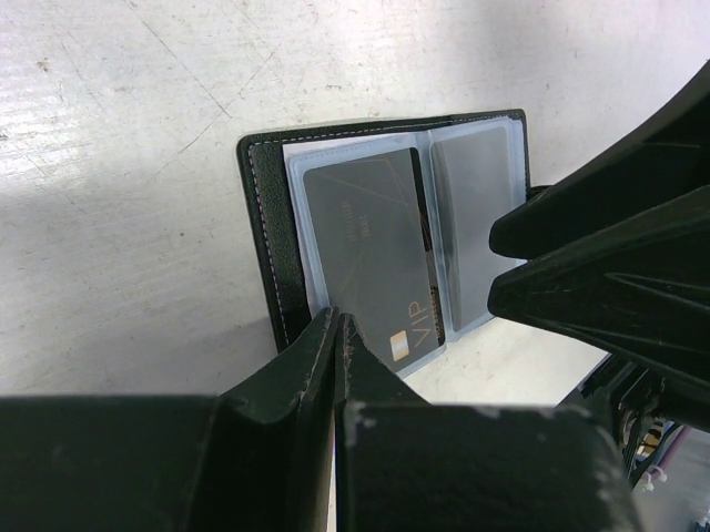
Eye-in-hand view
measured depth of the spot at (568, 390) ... 307 mm
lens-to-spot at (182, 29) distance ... 123 mm
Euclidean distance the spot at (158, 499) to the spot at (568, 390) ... 331 mm
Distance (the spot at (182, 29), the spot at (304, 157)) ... 50 mm
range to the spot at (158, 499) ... 30 mm
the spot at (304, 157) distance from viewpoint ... 144 mm
